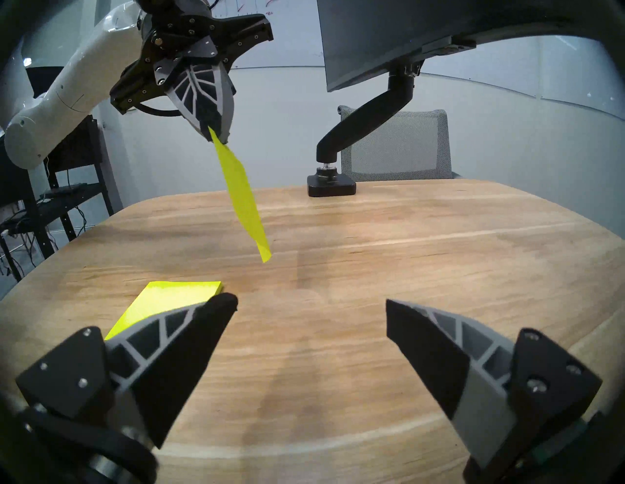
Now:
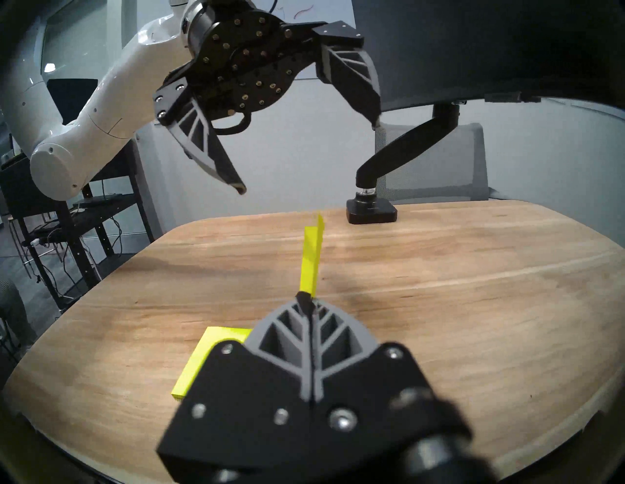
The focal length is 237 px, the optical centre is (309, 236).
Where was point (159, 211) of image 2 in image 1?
[125, 202]
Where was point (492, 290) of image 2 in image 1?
[442, 247]
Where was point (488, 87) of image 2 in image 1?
[426, 38]
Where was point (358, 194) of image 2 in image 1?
[318, 169]
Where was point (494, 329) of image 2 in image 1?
[443, 278]
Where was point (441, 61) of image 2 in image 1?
[387, 25]
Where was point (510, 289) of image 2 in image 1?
[462, 246]
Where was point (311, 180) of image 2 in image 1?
[282, 169]
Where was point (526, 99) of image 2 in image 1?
[458, 41]
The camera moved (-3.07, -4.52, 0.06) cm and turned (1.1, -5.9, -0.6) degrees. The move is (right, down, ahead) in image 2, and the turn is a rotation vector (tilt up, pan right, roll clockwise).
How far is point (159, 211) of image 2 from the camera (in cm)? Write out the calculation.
In image 1: (125, 202)
Lens distortion: too large to triangulate
Estimated depth ≈ 183.8 cm
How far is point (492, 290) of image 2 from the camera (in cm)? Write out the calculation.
In image 1: (442, 247)
Lens distortion: too large to triangulate
Estimated depth ≈ 26.2 cm
